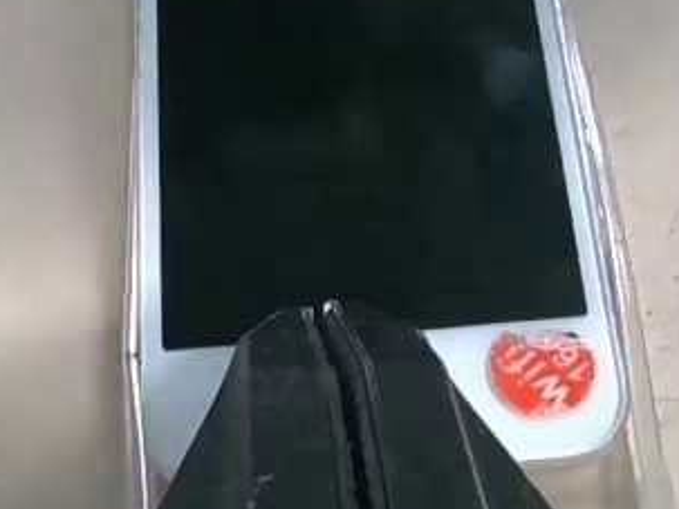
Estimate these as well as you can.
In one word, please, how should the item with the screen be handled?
Gently

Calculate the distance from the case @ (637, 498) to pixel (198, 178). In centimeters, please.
6.6 centimeters.

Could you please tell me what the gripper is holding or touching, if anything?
The gripper's jaws look closed with nothing visibly held between them, and it isn't clear whether they are touching the white phone below.

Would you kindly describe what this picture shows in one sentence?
A black gripper is positioned over the lower part of a white phone with a dark screen and a red "Wifi 16G" sticker, surrounded by clear plastic on a pale surface.

